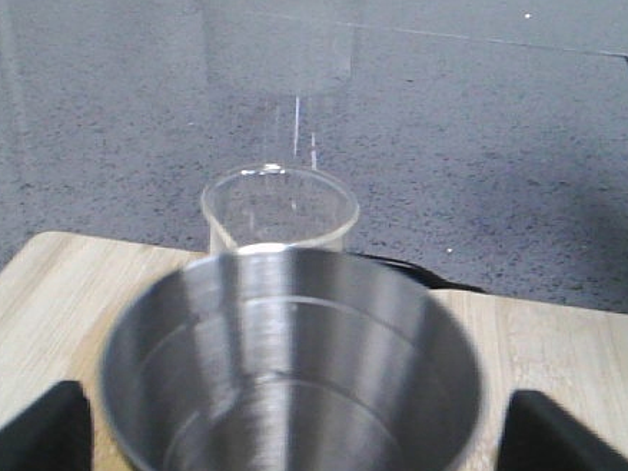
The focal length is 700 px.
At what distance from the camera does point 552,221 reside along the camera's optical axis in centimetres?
38.1

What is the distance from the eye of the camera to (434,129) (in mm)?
470

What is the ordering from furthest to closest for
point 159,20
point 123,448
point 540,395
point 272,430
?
point 159,20 > point 272,430 > point 540,395 > point 123,448

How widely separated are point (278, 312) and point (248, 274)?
0.01 m

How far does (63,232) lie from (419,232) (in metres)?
0.17

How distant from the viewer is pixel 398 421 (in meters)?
0.12

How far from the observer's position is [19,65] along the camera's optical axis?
19.90 inches

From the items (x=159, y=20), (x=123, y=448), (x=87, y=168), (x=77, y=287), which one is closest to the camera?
(x=123, y=448)

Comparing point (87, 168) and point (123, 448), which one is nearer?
point (123, 448)

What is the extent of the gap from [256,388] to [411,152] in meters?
0.33

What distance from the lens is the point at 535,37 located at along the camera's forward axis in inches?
25.71

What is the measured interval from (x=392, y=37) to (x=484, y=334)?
41.2 centimetres

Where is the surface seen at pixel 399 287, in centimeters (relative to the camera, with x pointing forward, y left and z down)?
(11.1, -1.3, 0.8)

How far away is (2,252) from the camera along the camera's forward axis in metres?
0.32

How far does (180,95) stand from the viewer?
485mm

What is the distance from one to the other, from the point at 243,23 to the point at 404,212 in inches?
12.88

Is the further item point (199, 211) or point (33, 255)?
point (199, 211)

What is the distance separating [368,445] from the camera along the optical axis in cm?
12.6

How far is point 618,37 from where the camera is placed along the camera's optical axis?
2.205 feet

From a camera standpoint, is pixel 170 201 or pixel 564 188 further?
pixel 564 188

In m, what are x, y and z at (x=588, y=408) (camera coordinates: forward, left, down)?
(0.245, -0.094, 0.059)

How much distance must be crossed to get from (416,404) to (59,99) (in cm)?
41.2

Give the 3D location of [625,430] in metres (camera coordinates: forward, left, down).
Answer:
(0.238, -0.103, 0.065)
